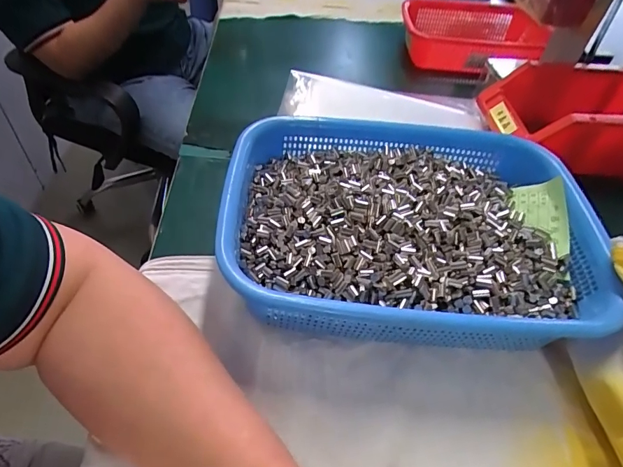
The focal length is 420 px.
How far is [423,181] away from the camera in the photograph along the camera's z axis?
0.38 metres

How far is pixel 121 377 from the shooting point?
0.23 meters

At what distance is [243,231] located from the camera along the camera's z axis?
0.33 metres

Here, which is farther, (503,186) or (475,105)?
(475,105)

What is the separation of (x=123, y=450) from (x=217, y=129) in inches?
13.69

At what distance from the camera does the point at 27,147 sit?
114.9cm

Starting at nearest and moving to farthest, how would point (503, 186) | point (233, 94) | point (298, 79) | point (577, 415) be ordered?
point (577, 415) < point (503, 186) < point (298, 79) < point (233, 94)

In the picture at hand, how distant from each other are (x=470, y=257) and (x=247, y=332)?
17.7 cm

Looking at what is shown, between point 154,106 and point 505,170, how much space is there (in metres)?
0.78

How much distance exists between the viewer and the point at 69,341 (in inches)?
9.17

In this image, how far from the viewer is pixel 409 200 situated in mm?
349

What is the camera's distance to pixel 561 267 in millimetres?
342

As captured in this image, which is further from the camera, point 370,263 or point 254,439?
point 370,263

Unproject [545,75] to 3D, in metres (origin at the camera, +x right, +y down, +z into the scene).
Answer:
(0.265, -0.181, 0.508)

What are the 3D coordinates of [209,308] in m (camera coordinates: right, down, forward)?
(-0.082, 0.060, 0.328)

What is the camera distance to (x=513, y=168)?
40.2 centimetres

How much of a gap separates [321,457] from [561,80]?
48.9cm

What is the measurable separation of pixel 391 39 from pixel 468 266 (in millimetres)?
603

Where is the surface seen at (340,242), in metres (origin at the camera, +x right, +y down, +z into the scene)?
(0.021, 0.007, 0.323)

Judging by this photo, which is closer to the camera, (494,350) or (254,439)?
(254,439)

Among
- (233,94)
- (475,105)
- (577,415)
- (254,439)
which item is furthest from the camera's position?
(233,94)

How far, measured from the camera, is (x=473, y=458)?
0.28 meters

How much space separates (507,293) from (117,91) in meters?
0.79
